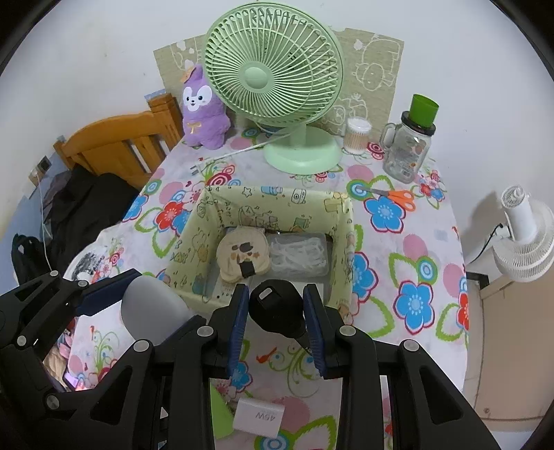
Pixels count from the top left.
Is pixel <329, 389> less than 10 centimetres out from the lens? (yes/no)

No.

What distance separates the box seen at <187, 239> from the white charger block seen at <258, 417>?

It's about 23.4 centimetres.

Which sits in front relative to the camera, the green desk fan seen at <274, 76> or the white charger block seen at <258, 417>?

Should be the white charger block.

